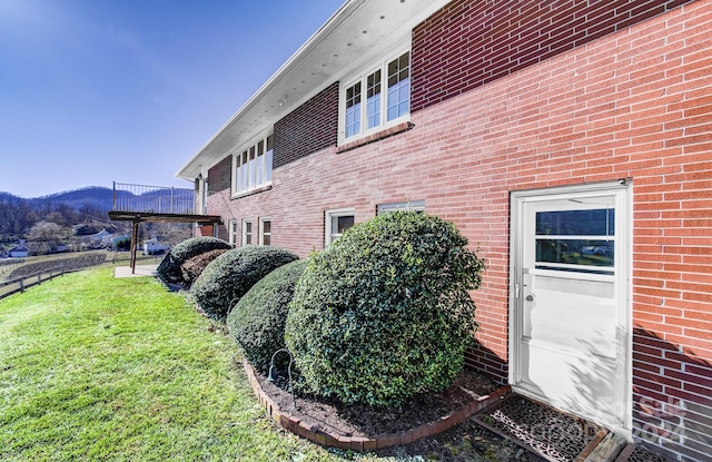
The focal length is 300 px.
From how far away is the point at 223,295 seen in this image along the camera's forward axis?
6.51 meters

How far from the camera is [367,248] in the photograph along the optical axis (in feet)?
10.7

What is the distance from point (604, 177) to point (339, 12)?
452cm

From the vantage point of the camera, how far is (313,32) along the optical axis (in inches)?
221

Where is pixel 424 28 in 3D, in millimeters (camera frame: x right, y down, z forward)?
(1149, -3400, 5070)

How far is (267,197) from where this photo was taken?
10438 millimetres

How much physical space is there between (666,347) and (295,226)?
759 centimetres

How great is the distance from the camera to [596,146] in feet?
10.1

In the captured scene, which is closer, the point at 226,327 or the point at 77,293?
the point at 226,327

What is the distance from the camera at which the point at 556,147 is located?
339cm

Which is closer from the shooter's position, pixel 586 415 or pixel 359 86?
pixel 586 415

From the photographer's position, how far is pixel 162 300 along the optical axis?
857 centimetres

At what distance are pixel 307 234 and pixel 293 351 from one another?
194 inches

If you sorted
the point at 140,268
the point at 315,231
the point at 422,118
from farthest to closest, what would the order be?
the point at 140,268, the point at 315,231, the point at 422,118

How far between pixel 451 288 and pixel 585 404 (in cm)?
190

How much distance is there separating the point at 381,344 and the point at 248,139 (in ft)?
38.5

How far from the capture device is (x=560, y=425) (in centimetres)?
308

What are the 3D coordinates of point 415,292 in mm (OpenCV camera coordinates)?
(588, 604, 2982)

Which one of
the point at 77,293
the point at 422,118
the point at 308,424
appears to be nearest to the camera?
the point at 308,424

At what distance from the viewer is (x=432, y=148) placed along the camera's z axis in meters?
4.82

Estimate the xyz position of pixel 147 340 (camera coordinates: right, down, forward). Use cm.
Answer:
(-378, 197, 546)

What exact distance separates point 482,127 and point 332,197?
12.6ft

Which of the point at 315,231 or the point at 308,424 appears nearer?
the point at 308,424
